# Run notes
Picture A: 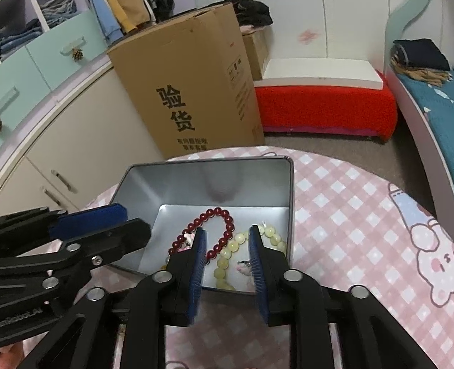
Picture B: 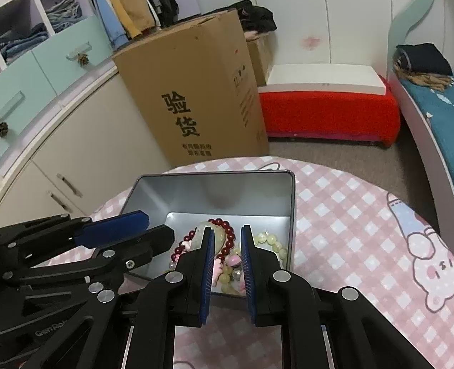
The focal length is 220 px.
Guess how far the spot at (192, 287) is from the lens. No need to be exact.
8 cm
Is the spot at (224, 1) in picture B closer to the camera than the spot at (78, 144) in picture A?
no
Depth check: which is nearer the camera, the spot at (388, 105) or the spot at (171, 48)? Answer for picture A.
the spot at (171, 48)
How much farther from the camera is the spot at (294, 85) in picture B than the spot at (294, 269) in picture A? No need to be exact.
94 cm
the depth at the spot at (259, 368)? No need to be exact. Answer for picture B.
13 cm
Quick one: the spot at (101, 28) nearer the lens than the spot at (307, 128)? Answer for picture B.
yes
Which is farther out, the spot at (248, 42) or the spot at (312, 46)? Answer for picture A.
the spot at (312, 46)
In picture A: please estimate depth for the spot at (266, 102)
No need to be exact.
109 cm
